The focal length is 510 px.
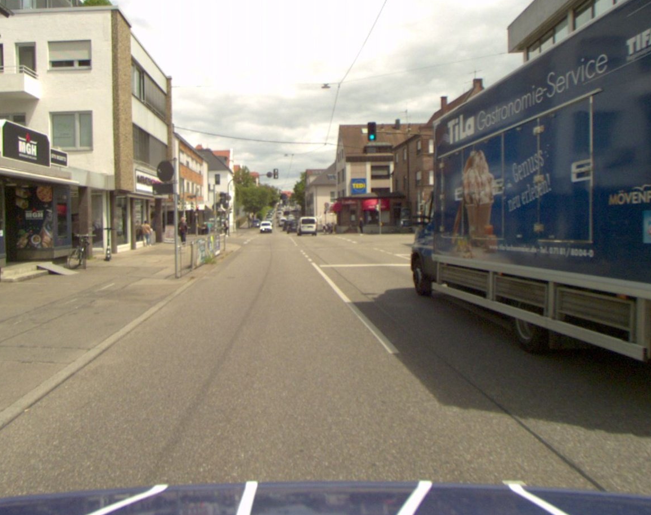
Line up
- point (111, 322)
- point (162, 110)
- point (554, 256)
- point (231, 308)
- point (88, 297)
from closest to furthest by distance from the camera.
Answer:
point (554, 256) < point (111, 322) < point (231, 308) < point (88, 297) < point (162, 110)

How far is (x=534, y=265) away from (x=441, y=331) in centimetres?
252

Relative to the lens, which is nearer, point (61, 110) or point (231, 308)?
point (231, 308)

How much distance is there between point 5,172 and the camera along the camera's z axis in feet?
38.4

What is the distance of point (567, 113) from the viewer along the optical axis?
16.5 ft

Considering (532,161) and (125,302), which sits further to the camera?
(125,302)

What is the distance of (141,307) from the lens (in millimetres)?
9663

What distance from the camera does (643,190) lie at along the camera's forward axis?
13.6 feet

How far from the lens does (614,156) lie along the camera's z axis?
444cm

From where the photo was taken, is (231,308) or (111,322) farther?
(231,308)

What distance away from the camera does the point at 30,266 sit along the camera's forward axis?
14.3 meters

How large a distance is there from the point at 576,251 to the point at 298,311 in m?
5.50

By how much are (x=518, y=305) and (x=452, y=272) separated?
1.84 meters

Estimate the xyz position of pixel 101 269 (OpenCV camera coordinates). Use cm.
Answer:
(-785, 39, 1681)

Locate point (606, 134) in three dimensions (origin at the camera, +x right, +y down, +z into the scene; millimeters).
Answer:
(2225, -1018, 4526)

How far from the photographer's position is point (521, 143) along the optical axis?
19.1 feet

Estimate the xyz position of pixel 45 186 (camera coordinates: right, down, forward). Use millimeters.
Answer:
(-8414, -2093, 14113)

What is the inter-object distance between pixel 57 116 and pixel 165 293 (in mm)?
14279

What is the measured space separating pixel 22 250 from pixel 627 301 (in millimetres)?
15532

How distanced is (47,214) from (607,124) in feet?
48.8

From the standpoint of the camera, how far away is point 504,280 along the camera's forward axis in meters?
6.41

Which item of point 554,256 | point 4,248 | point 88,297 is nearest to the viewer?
point 554,256

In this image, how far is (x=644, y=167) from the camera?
4.13m
